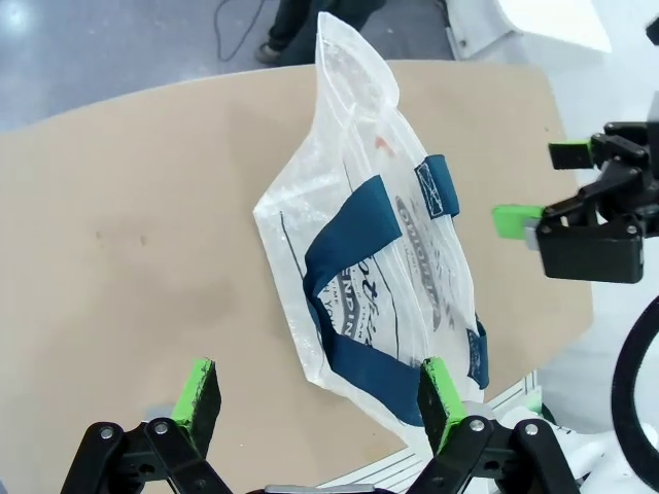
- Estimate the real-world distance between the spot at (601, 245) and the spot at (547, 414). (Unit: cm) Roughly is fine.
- 95 cm
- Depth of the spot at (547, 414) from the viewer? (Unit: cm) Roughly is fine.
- 86 cm
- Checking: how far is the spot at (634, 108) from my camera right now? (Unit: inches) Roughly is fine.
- 32 in
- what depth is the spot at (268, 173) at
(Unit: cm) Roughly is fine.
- 48 cm
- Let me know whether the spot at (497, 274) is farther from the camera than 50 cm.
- yes
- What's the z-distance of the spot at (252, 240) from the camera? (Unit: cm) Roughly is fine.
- 47 cm
